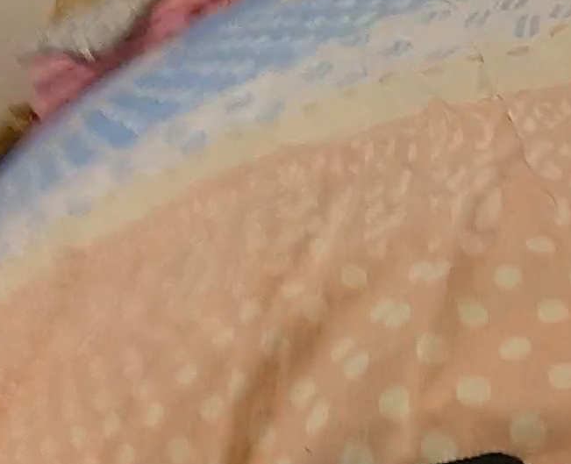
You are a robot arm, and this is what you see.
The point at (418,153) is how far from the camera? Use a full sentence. The camera sees the point at (418,153) at a depth of 24.5 centimeters.
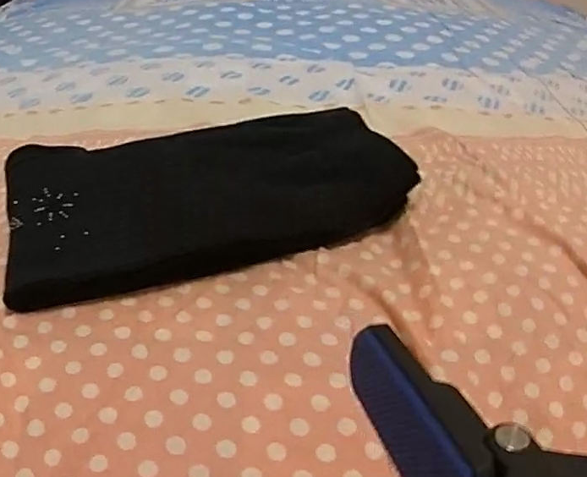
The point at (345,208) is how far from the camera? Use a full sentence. The camera sees the point at (345,208) at a depth of 37.8 centimeters.
